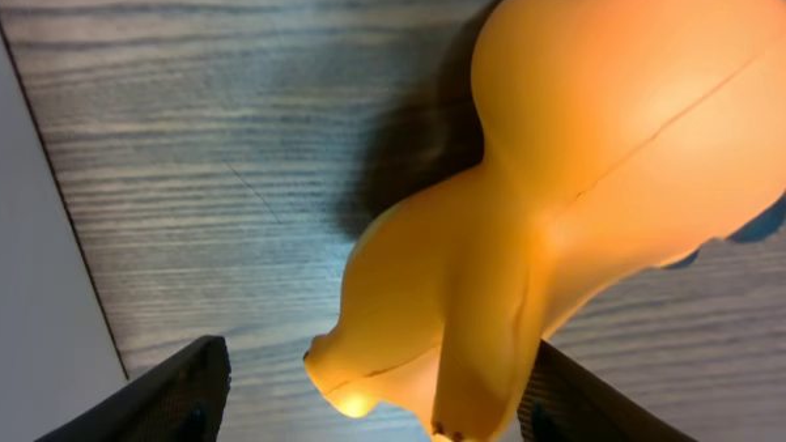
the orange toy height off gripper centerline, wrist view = 0.063 metres up
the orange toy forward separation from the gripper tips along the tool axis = 0.005 metres
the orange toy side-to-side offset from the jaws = 0.047 metres to the right
